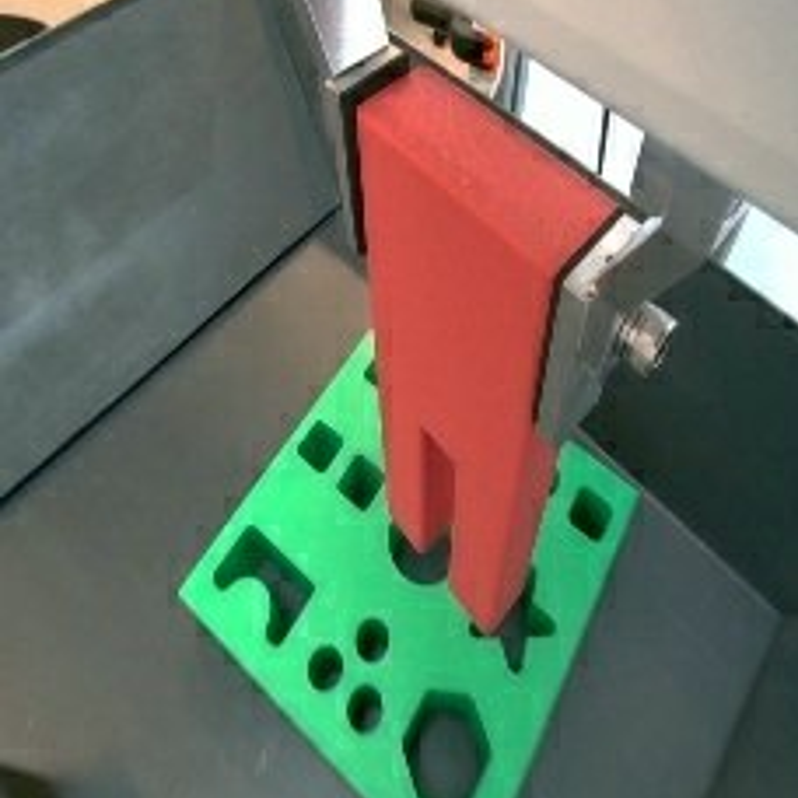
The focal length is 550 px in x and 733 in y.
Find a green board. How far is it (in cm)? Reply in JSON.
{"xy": [362, 642], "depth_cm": 36.6}
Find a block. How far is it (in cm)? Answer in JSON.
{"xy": [470, 225], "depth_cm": 12.0}
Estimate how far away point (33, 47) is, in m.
0.443
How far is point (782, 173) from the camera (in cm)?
6.7
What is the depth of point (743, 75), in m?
0.065
